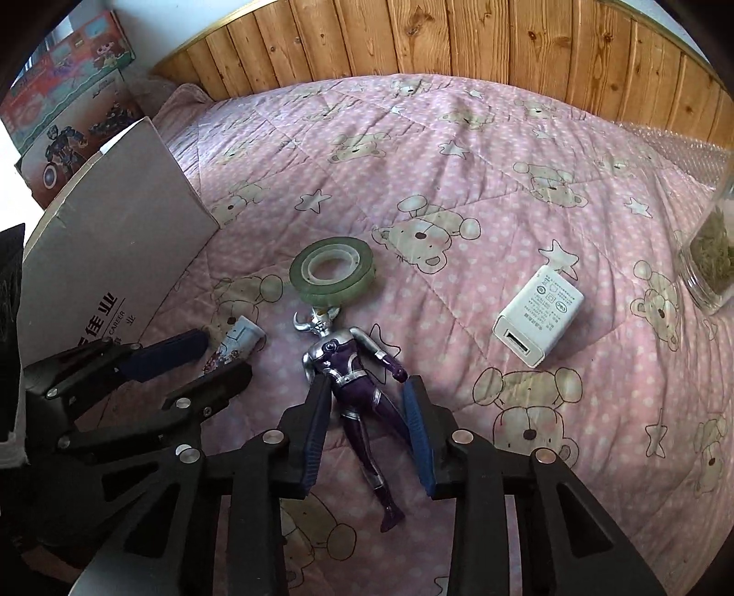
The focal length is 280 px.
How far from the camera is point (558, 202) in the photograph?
16.4 centimetres

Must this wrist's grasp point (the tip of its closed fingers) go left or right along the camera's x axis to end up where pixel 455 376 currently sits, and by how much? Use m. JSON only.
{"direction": "right", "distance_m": 0.040}

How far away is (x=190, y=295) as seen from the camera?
0.180m

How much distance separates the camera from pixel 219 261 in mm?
190

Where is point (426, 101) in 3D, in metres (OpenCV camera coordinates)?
(0.074, -0.259, 0.272)

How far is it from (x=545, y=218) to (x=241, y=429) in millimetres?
229

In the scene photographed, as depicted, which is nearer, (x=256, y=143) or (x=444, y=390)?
(x=444, y=390)

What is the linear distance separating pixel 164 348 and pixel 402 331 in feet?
0.433

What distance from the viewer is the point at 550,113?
23.6 cm

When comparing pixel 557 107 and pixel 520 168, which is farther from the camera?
pixel 557 107

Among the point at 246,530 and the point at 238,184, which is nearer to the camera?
the point at 246,530

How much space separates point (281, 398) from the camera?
0.133m

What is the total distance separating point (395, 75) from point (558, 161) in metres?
0.309

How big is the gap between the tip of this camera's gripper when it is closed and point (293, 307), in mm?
64

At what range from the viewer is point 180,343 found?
5.42 inches

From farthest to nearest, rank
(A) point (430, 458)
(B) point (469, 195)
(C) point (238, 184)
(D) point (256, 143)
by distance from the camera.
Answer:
(D) point (256, 143) → (C) point (238, 184) → (B) point (469, 195) → (A) point (430, 458)

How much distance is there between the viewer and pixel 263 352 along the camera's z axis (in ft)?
0.481

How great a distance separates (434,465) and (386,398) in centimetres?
5.1

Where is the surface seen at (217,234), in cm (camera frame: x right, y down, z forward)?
(-12.6, -6.4, 20.8)

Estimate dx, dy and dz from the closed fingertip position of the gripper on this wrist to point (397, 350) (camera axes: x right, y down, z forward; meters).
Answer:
(0.014, -0.017, 0.005)

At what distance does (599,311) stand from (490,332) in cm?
7.4

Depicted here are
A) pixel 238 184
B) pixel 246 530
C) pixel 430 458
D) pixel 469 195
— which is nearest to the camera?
pixel 246 530

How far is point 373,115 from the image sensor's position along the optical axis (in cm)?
26.6

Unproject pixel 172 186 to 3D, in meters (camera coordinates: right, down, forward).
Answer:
(-0.141, -0.090, 0.154)

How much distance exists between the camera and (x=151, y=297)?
0.561 feet

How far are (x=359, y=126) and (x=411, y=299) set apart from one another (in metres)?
0.224

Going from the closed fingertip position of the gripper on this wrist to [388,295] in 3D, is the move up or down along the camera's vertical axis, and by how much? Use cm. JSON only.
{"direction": "up", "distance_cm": 4.5}
